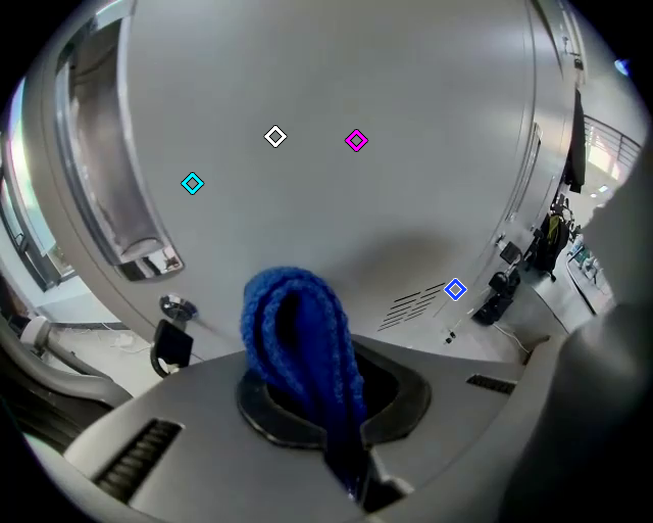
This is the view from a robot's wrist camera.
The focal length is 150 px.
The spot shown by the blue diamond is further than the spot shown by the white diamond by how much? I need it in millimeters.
129 mm
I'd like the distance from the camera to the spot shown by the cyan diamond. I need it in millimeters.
37 mm
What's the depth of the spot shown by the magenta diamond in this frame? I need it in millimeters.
44 mm
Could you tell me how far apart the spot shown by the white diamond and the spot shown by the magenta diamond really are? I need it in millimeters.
26 mm
